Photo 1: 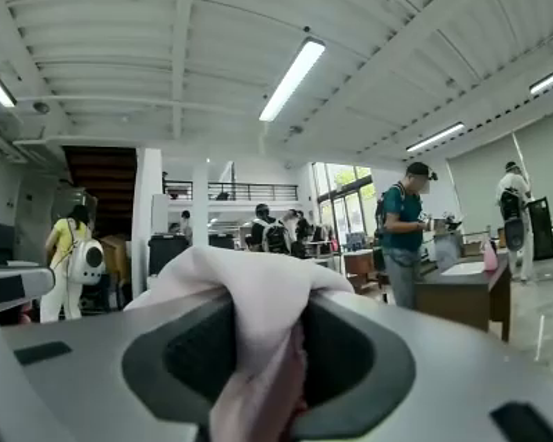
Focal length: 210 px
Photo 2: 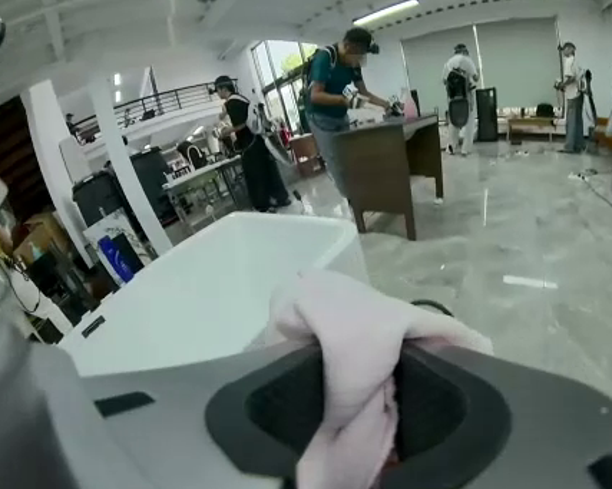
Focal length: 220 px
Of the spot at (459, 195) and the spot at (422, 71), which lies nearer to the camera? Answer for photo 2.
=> The spot at (459, 195)
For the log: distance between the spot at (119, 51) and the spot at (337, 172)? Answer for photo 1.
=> 5.40 m
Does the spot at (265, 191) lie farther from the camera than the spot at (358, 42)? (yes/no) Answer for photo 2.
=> Yes
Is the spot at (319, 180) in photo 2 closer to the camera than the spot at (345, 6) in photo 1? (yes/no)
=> No
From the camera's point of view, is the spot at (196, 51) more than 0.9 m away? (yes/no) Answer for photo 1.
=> Yes
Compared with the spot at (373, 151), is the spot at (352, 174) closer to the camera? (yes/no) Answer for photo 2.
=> No
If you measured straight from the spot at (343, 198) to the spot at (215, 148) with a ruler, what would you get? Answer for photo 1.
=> 3.77 m
